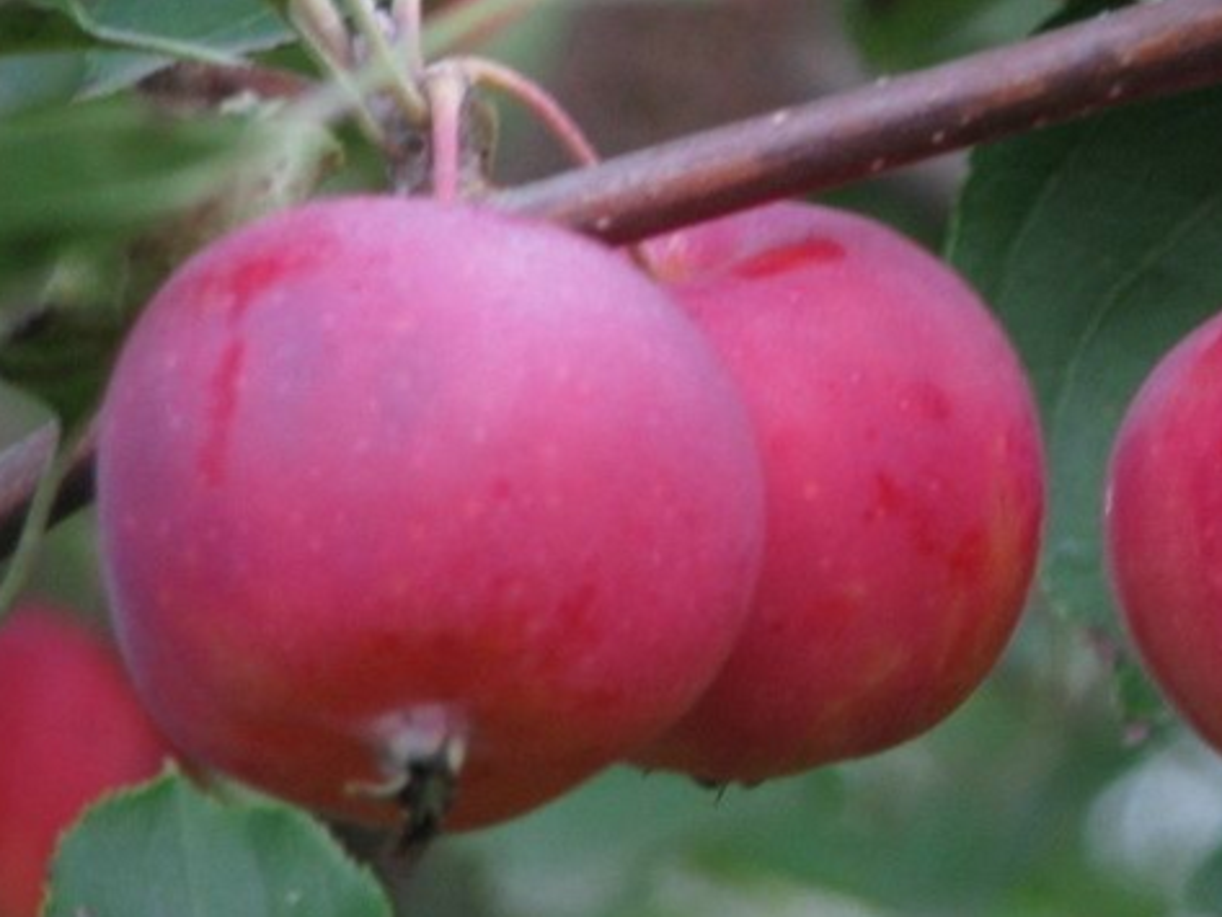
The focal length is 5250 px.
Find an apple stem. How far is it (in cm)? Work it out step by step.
Location: (530, 102)
Edge pixels: (450, 55), (598, 158)
Span in pixels = √((598 - 450)² + (158 - 55)²) = 180 px
Actual span ≈ 1.4 cm
Depth = focal length · actual span / span in pixels = 5250 · 1.4 / 180 = 40.8 cm
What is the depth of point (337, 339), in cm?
35.1
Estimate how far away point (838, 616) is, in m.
0.389
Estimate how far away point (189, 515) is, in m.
0.350
